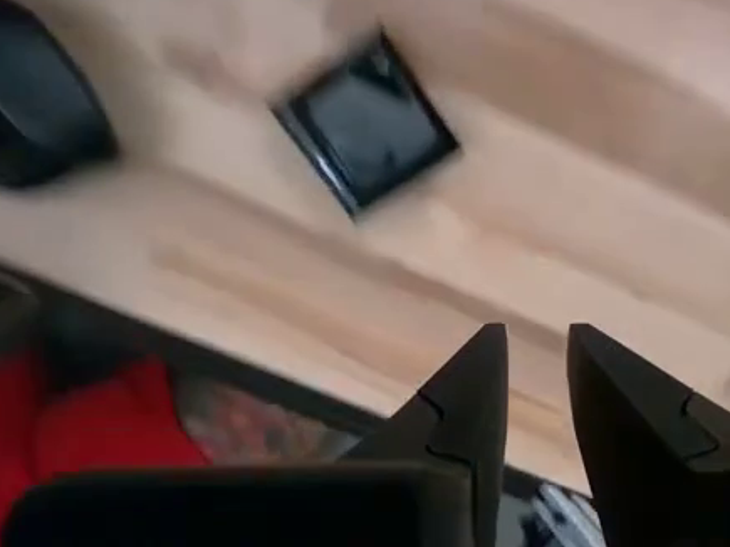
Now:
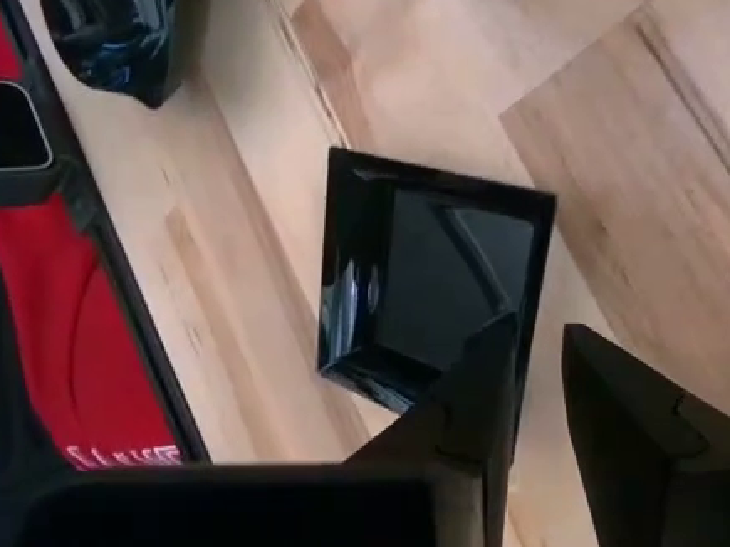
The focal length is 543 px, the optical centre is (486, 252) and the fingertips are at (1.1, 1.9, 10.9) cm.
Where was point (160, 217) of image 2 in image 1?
[145, 261]
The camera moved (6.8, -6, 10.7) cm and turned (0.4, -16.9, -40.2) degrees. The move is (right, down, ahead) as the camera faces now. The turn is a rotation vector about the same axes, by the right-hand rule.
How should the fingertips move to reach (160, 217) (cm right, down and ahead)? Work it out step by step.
Same point in image 1: (145, 261)
Lens distortion: small
With the camera's turn undone = (145, 261) rotated by (-0.4, 16.9, 40.2) degrees = (390, 117)
Disparity in x = 390 - 160 = 230 px
Pixels from centre = 390 - 486 = -96 px
Depth = (focal length * move right - pixels from centre * move ahead) / disparity = (543 * 6.8 - (-96) * 10.7) / 230 = (3692.4 - (-1027.2)) / 230 = 4719.6 / 230 = 20.5 cm
Right of the camera = (x - centre x) * depth / focal length = (160 - 486) * 20.5 / 543 = -12.3 cm
Down from the camera = (y - centre y) * depth / focal length = (217 - 252) * 20.5 / 543 = -1.3 cm
From the fingertips = (right, down, depth) - fingertips = (-12.3, -1.3, 20.5) - (1.1, 1.9, 10.9) = (-13.4, -3.2, 9.6) cm
Is that point where the fingertips would close? no
